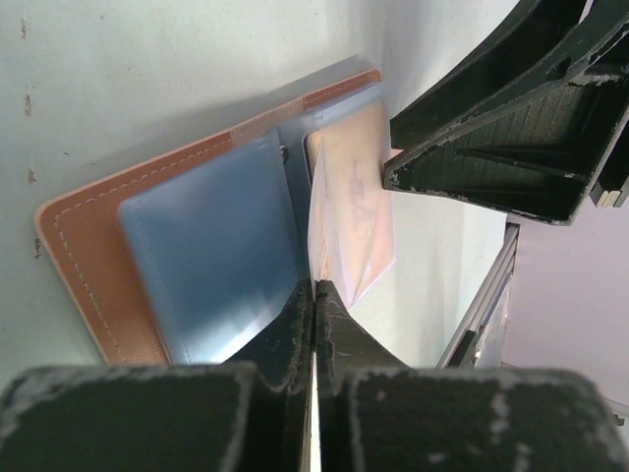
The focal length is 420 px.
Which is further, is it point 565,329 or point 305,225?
point 565,329

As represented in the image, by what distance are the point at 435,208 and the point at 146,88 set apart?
243mm

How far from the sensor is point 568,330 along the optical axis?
0.64 metres

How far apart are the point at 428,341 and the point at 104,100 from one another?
32.6cm

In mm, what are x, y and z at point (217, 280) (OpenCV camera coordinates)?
(-29, 13, 127)

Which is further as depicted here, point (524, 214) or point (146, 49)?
point (524, 214)

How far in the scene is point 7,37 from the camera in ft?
0.28

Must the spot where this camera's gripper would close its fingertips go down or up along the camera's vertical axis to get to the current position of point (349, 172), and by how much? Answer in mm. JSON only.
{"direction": "up", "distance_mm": 44}

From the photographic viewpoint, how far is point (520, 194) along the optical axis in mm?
183

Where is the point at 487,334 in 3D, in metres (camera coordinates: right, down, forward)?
(0.229, 0.131, 0.552)

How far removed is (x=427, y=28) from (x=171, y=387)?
25.5cm

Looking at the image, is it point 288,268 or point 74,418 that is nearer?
point 74,418

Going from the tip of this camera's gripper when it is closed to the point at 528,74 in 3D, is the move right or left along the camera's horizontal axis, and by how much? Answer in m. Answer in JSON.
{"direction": "right", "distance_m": 0.079}

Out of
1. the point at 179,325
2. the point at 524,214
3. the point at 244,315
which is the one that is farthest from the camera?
the point at 524,214

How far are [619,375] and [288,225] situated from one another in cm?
70.3

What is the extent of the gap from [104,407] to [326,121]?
133 mm

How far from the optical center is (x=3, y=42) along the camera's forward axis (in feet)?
0.28

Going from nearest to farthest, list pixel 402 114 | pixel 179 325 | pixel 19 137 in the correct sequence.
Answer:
pixel 19 137, pixel 179 325, pixel 402 114

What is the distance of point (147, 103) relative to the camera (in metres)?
0.11

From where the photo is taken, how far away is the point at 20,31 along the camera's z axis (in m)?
0.09

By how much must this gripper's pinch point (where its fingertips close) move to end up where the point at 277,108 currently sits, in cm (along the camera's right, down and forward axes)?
(-1.3, -6.4, 0.2)

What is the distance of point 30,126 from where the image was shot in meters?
0.09

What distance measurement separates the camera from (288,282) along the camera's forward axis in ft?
0.52

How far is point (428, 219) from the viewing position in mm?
304

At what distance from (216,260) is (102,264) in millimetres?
31

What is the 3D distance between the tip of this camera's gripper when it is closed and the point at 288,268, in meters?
0.01

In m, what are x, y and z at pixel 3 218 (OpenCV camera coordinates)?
(-0.066, -0.004, 0.090)
